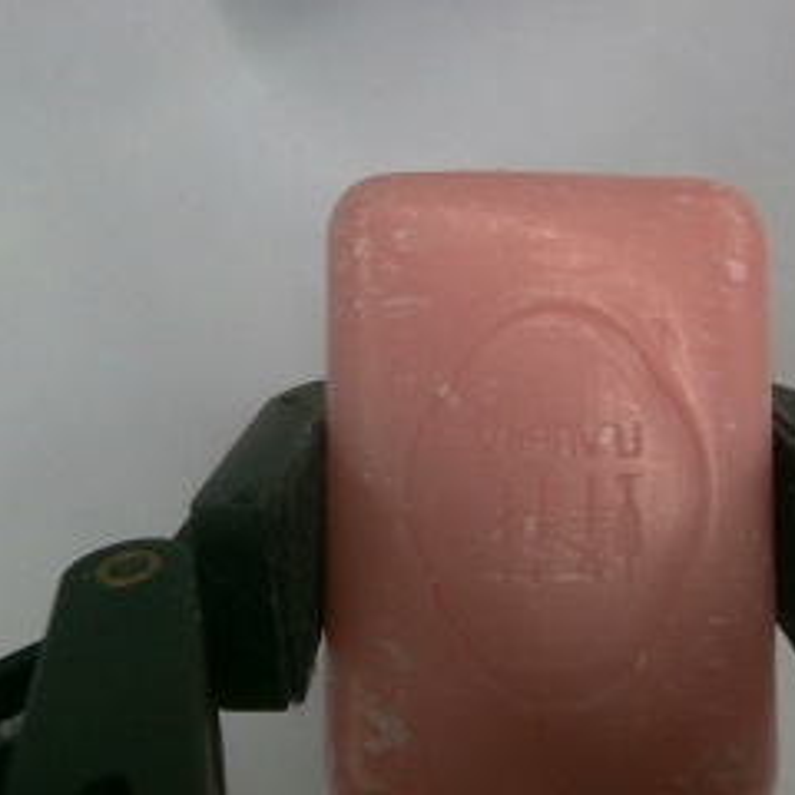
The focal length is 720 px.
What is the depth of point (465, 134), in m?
0.150
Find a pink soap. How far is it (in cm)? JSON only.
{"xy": [548, 356], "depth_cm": 7.8}
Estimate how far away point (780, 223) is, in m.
0.146
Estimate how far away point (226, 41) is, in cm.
15.3
